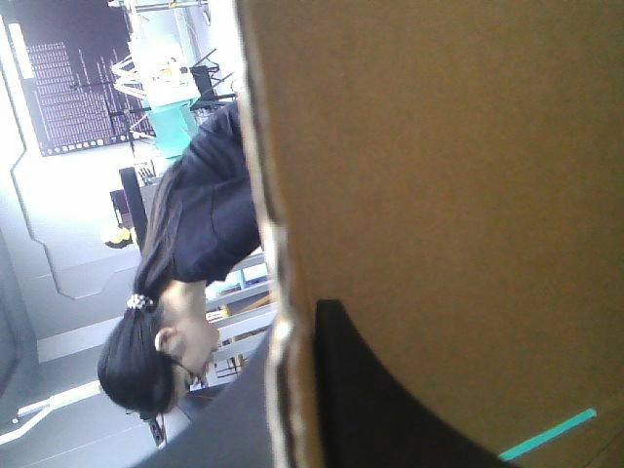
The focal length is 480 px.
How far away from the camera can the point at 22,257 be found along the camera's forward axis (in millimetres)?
4723

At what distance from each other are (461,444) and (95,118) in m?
5.208

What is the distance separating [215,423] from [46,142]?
527.6 cm

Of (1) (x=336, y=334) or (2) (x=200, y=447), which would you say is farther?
(1) (x=336, y=334)

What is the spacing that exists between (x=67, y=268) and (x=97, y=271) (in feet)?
0.917

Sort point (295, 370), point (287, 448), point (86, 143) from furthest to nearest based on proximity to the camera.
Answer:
point (86, 143) → point (295, 370) → point (287, 448)

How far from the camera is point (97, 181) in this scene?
15.760 ft

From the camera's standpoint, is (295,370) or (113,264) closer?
(295,370)

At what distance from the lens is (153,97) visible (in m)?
3.067

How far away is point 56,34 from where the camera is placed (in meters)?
4.593

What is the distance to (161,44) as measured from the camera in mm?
3145

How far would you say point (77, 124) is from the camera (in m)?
4.711

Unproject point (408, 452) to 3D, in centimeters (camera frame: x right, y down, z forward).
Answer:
(1.2, 3.0, 6.0)

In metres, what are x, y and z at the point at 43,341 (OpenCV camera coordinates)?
(-2.583, 1.289, 4.758)

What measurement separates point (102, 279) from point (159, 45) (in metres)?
2.719

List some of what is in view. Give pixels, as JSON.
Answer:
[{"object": "board", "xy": [439, 176]}]

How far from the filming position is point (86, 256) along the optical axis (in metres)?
4.838

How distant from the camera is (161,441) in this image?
62.09 inches
